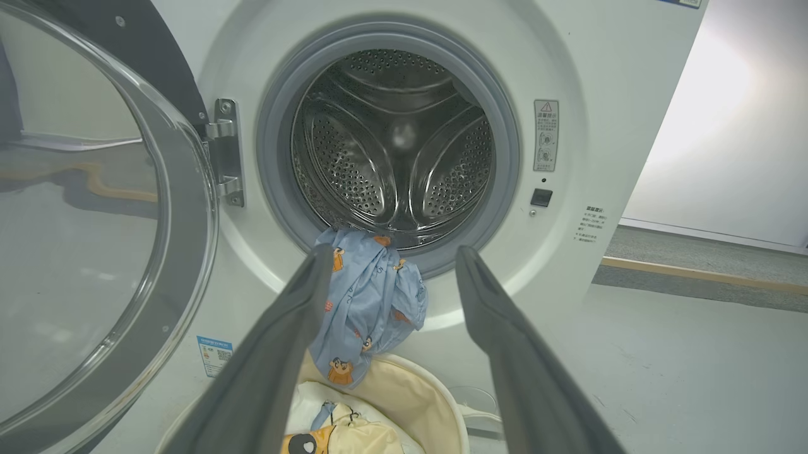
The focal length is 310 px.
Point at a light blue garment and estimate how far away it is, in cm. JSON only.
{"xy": [377, 301], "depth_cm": 42.0}
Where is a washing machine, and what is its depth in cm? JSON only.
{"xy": [287, 130], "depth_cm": 40.0}
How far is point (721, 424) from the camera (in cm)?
64.0
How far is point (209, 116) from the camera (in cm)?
37.0
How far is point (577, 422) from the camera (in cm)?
5.4
